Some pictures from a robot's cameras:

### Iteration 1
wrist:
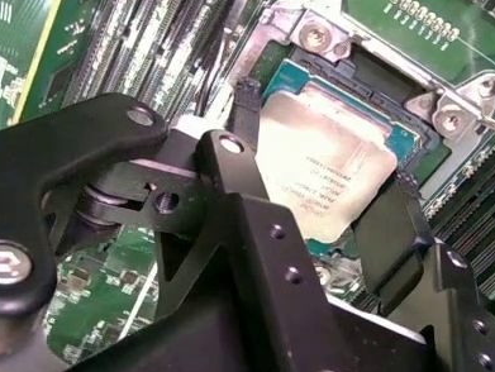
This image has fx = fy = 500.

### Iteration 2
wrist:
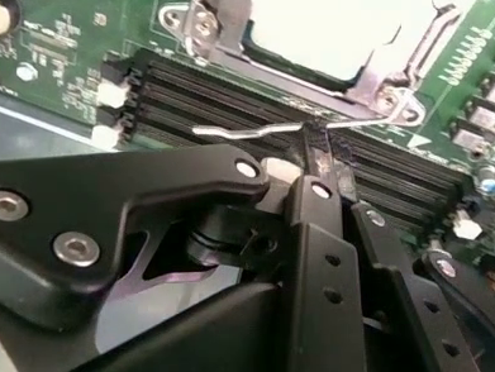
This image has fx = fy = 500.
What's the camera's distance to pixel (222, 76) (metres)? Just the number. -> 0.190
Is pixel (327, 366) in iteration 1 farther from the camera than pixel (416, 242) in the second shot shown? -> no
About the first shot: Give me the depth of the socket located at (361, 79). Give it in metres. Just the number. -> 0.143
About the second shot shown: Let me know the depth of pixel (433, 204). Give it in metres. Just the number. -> 0.209
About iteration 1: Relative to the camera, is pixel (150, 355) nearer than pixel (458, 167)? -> yes
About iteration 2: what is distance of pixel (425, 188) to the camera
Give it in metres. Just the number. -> 0.205
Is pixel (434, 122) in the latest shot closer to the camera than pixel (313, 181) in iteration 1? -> no
